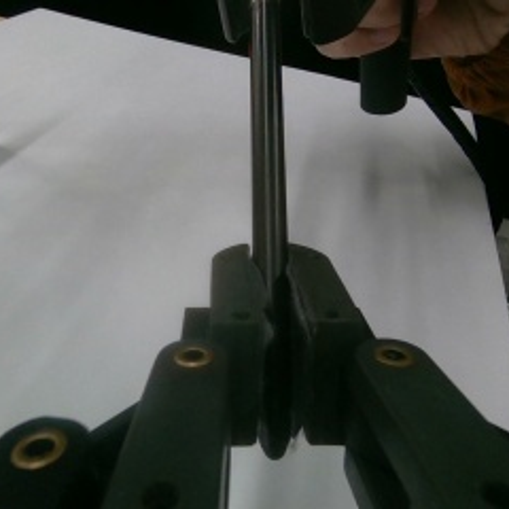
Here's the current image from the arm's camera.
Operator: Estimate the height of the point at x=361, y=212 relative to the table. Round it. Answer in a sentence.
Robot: It's 0.00 m up.
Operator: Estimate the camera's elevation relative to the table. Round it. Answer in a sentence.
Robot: It's 0.16 m up.
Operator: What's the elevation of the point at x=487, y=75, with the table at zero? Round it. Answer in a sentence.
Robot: It's 0.09 m up.
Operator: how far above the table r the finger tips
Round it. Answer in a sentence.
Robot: I'd estimate 0.08 m.
